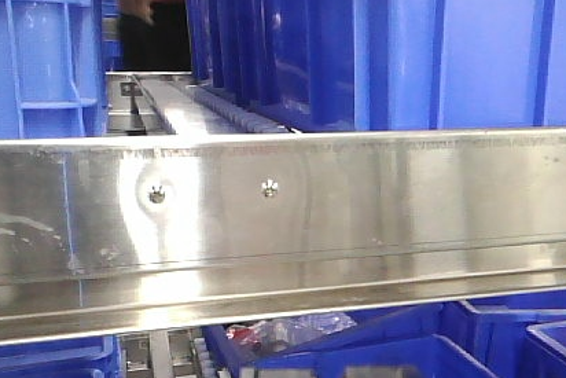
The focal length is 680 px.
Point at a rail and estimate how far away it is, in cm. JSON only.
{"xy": [432, 210], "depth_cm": 38.1}
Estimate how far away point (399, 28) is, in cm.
37.5
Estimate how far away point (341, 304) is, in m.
0.380
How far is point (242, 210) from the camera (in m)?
0.348
